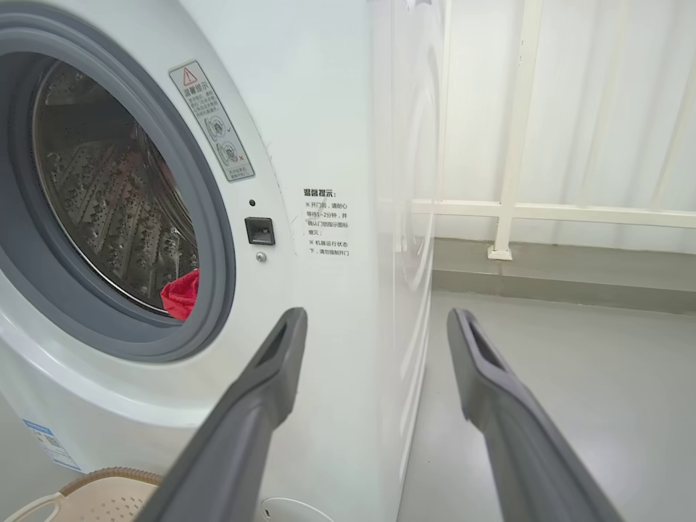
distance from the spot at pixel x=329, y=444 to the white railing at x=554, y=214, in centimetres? around 87.2 centimetres
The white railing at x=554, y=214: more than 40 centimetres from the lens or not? yes
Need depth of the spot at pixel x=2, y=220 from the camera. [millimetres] around 396 millimetres
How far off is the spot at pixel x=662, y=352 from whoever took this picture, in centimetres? around 72.1 centimetres
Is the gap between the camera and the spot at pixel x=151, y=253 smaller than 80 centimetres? yes
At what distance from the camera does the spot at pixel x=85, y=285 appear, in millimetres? around 464 millimetres
